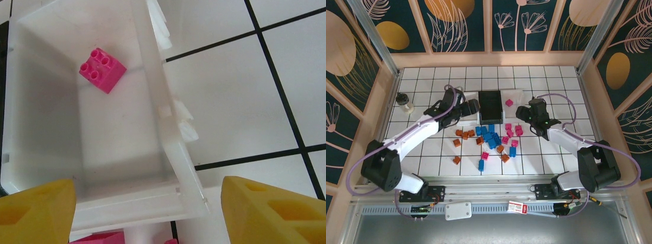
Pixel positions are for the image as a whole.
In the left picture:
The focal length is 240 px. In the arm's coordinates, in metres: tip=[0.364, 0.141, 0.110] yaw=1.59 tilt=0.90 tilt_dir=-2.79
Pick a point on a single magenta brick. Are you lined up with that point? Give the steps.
Single magenta brick: at (102, 70)
Where the gripper would land if lowered vertically: (180, 191)
Gap right in the image ~ -0.073 m
Gap up in the image ~ 0.109 m
Image right, in the arm's axes = (cos(yaw), sin(yaw)) = (cos(1.59), sin(1.59)) = (-0.019, 1.000)
Image up, in the arm's axes = (-sin(yaw), cos(yaw)) = (-1.000, -0.019)
Move = gap right * image right + gap up * image up = -0.073 * (-0.019, 1.000) + 0.109 * (-1.000, -0.019) = (-0.108, -0.075) m
Goal = tip + move = (0.364, 0.141) + (-0.108, -0.075) = (0.256, 0.066) m
Length of the move = sqrt((-0.108)**2 + (-0.075)**2) = 0.131 m
Lined up (within 0.02 m)? 0.131 >= 0.02, so no
